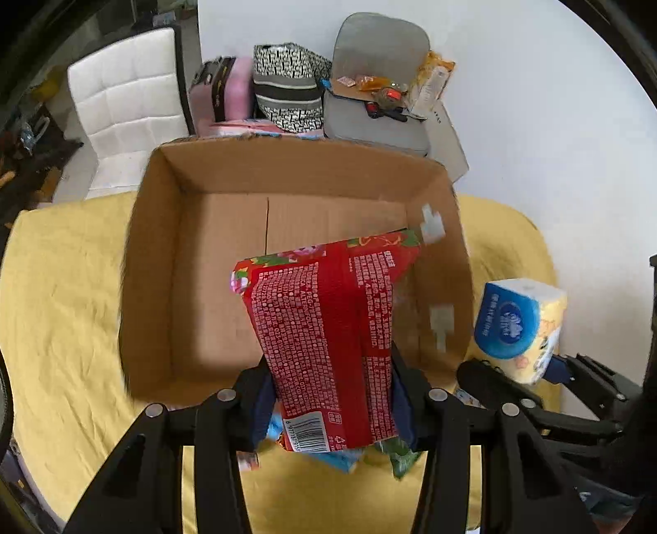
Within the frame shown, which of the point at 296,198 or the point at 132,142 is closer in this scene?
the point at 296,198

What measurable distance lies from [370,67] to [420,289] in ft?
3.02

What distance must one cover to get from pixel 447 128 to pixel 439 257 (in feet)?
2.42

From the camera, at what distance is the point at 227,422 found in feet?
0.20

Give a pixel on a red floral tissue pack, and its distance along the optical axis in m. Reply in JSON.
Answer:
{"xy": [324, 330], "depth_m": 0.089}

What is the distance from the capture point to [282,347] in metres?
0.09

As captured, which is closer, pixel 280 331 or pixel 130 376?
pixel 280 331

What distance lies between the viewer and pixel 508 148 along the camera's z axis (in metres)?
0.50

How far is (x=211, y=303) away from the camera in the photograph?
0.26 metres

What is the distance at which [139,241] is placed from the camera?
187 millimetres

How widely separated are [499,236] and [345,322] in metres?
0.44

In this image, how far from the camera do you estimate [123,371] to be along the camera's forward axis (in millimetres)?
142

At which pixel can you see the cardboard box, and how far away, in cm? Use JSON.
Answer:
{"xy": [287, 172], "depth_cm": 28.0}

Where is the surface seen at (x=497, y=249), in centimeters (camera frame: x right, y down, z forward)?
(30.1, -3.5, 37.9)

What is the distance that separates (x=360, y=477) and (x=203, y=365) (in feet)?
0.82

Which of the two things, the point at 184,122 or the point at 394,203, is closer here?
the point at 394,203

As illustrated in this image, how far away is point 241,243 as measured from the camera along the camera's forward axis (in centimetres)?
29.3

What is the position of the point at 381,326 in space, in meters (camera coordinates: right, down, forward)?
(0.019, 0.021, 0.089)

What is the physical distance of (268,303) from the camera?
8.8 centimetres
